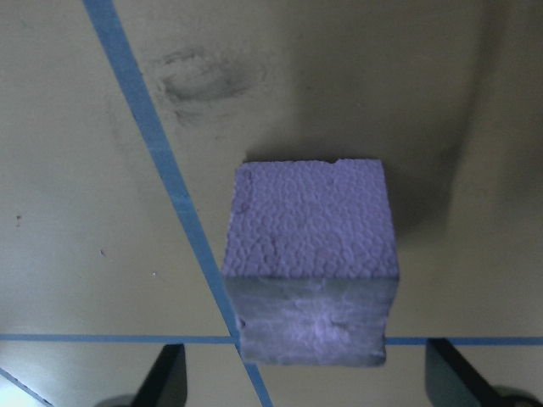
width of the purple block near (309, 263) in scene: 5.6 centimeters.
